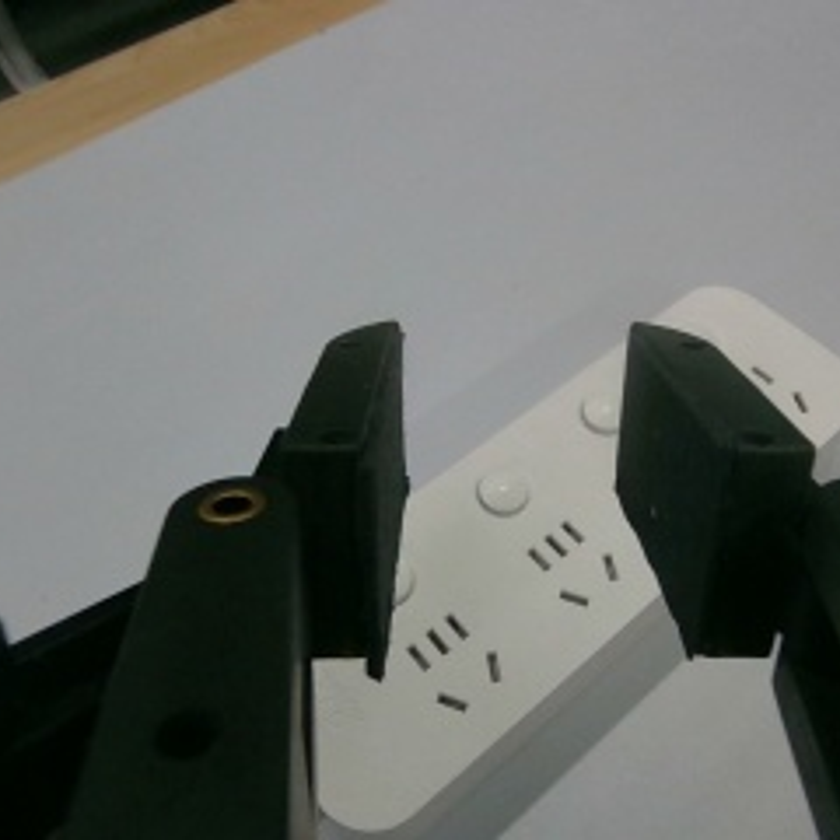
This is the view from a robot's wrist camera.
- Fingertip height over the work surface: 14.2 cm.
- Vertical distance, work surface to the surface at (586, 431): 3.1 cm.
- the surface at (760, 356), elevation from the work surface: 3.1 cm.
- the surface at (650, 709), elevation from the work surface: 0.0 cm.
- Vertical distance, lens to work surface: 22.8 cm.
